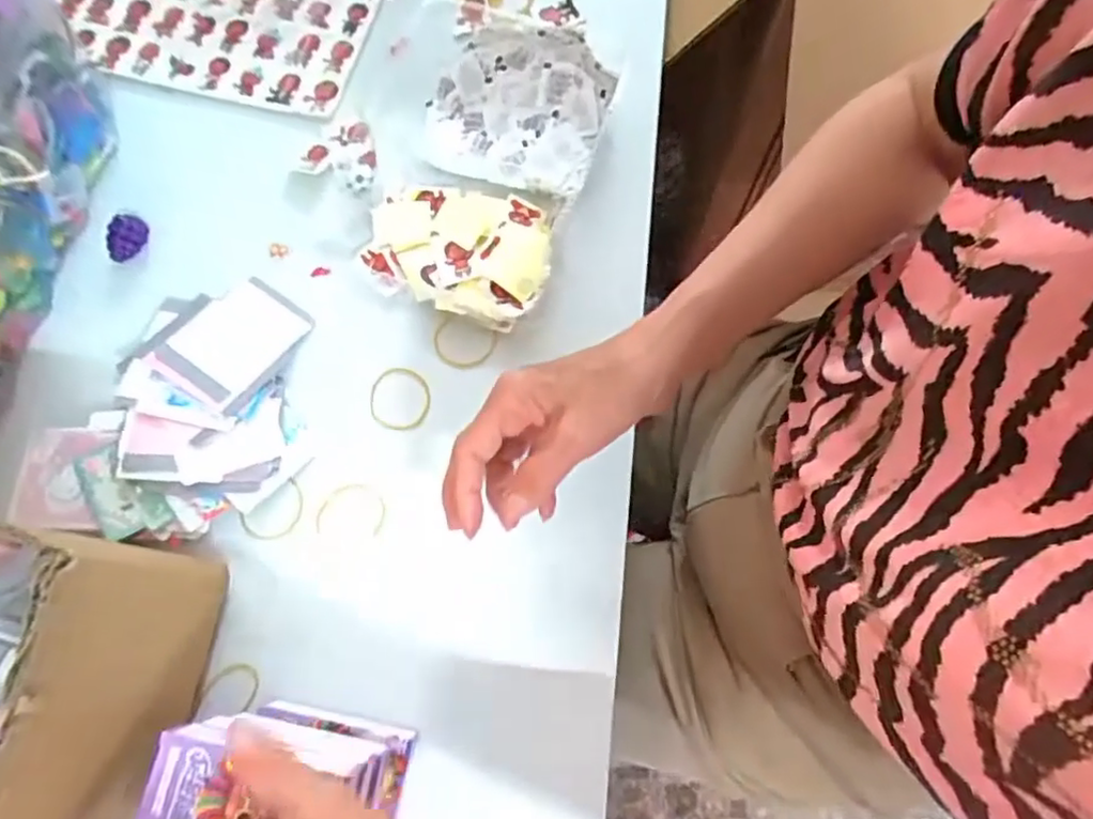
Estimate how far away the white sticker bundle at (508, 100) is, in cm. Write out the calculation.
Endpoints: (561, 0), (561, 199)
Real size ≈ 15.0 cm
Apparent size = 199 - 0 = 199 px
Focal length ≈ 680 px
Distance = focal length × real size / apparent size = 680 × 15.0 / 199 = 51.3 cm
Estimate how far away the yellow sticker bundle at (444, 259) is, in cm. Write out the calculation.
Endpoints: (372, 210), (549, 275)
Real size ≈ 13.6 cm
Apparent size = √((549 - 372)² + (275 - 210)²) = 189 px
Distance = focal length × real size / apparent size = 680 × 13.6 / 189 = 48.9 cm
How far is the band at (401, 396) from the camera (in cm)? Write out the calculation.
Endpoints: (400, 367), (400, 431)
Real size ≈ 4.4 cm
Apparent size = 431 - 367 = 64 px
Distance = focal length × real size / apparent size = 680 × 4.4 / 64 = 46.8 cm
